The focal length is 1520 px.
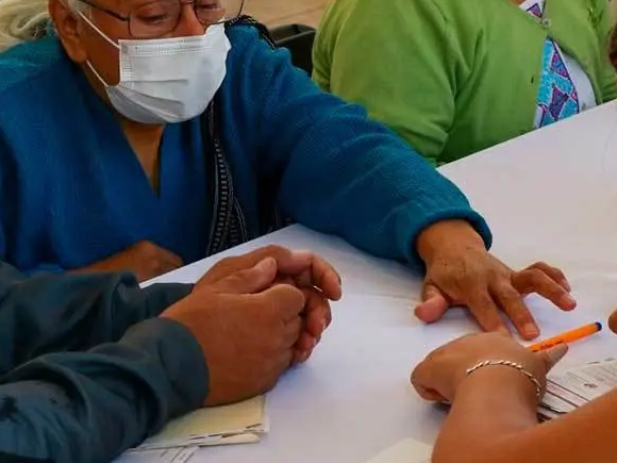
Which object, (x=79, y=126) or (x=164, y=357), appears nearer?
(x=164, y=357)

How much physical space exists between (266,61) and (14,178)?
1.35ft

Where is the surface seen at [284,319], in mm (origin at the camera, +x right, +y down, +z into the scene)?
(-23, 87, 1490)

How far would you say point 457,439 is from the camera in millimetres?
1225

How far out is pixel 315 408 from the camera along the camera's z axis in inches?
57.6

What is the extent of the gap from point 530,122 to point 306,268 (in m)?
0.98

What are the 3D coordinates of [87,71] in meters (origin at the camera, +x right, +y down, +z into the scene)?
(-0.29, -0.21, 2.02)

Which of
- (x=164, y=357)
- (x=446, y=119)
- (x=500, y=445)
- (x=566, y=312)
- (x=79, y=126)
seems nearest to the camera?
(x=500, y=445)

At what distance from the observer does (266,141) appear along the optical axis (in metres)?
2.12

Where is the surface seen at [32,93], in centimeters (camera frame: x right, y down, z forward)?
(-36, -18, 197)

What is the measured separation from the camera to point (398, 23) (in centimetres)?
237

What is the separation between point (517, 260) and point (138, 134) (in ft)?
1.82

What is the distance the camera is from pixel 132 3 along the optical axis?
6.42ft

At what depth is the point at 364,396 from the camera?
1.49 metres

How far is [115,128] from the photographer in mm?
2008

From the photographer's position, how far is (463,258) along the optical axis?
1708mm

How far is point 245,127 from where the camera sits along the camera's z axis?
2128 millimetres

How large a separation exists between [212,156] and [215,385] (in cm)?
71

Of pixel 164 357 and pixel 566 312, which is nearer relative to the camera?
pixel 164 357

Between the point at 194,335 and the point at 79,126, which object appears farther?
the point at 79,126

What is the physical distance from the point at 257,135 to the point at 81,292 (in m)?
0.58

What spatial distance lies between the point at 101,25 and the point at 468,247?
578 millimetres

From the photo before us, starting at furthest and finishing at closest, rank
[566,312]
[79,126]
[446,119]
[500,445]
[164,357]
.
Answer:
[446,119] > [79,126] > [566,312] > [164,357] > [500,445]
